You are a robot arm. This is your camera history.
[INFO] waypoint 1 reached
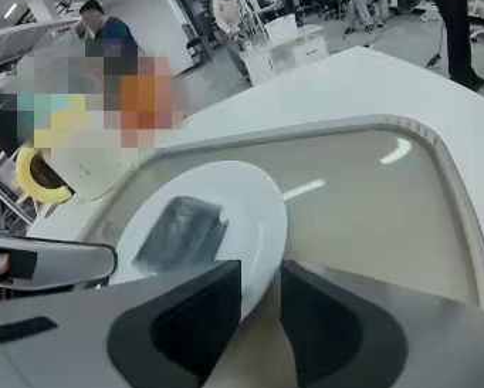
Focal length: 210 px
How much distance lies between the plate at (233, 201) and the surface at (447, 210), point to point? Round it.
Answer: 14 centimeters
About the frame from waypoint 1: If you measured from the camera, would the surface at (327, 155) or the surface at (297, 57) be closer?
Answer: the surface at (327, 155)
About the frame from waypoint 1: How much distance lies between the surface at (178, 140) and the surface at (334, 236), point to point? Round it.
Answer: 26 centimeters
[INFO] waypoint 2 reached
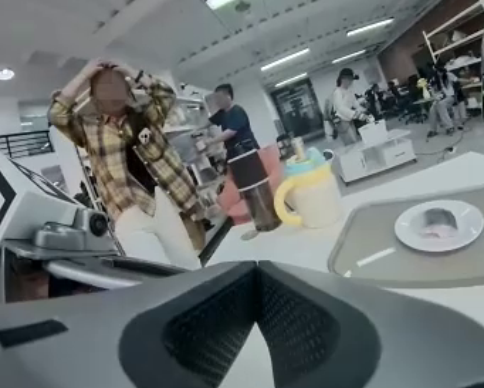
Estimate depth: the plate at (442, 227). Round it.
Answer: 28 centimeters
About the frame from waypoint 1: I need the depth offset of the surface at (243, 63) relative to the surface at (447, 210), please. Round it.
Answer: 228 centimeters
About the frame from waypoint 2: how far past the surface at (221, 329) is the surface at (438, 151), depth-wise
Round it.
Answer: 202 centimeters
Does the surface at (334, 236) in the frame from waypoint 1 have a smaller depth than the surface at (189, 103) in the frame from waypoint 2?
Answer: yes
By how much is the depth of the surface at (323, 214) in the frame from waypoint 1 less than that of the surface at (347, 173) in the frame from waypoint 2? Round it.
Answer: 237 centimeters
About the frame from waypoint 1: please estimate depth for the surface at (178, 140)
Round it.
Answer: 31 centimeters
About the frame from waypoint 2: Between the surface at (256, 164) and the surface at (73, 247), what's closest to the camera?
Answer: the surface at (73, 247)
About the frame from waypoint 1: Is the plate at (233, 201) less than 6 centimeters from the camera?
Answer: no
